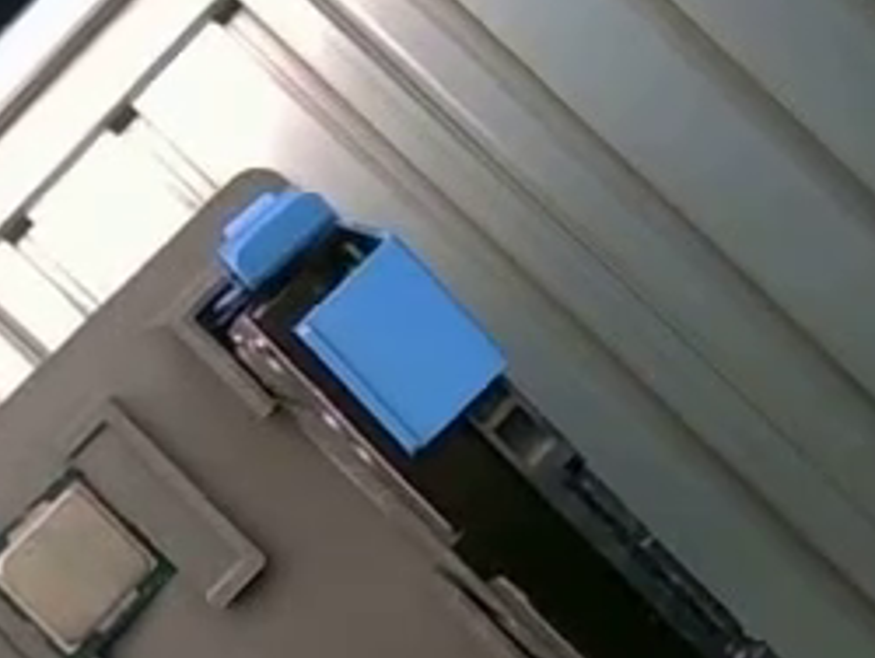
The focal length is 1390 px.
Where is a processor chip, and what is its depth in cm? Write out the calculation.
Position in the image: (71, 565)
Opposite edges: (23, 518), (120, 615)
Size in the image = √((120 - 23)² + (615 - 518)²) = 137 px
Real size ≈ 3.4 cm
Distance = focal length · real size / size in the image = 1390 · 3.4 / 137 = 34.5 cm
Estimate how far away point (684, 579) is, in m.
0.211
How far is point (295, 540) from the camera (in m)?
0.355
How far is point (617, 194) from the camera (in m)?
0.369
